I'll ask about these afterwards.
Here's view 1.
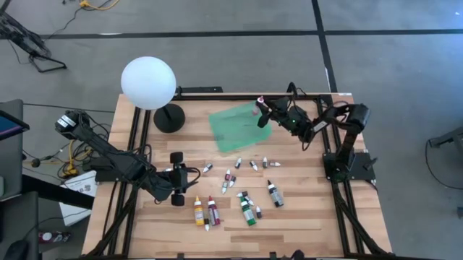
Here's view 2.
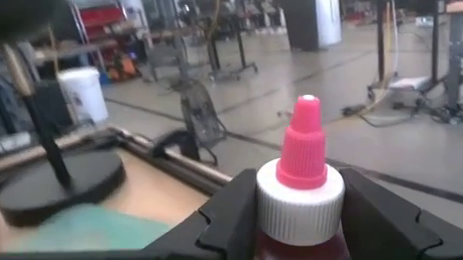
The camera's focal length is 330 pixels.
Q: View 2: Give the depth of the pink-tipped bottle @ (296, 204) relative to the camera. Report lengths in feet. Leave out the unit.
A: 0.3
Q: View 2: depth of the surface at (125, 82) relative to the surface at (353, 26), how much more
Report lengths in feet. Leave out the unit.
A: 2.9
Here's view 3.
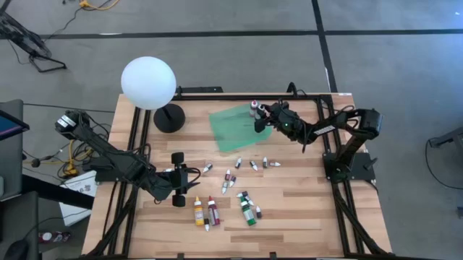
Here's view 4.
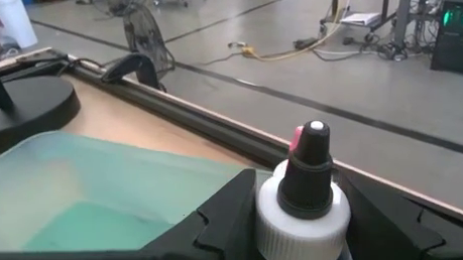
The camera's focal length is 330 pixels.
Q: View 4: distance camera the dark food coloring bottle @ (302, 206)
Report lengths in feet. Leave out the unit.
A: 0.3
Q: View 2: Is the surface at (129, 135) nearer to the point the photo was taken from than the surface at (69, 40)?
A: yes
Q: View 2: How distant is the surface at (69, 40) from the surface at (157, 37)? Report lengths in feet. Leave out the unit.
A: 4.2
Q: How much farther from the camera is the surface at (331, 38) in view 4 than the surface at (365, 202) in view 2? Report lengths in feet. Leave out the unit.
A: 9.4
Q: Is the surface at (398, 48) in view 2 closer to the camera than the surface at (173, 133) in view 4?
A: no
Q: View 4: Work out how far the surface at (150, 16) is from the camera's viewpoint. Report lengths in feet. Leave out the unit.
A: 8.3
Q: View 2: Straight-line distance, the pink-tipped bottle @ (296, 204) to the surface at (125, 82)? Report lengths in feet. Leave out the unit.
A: 19.8
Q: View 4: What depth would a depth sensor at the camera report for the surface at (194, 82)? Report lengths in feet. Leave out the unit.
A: 8.1
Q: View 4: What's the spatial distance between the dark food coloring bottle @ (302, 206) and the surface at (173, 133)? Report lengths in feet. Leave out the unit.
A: 1.0
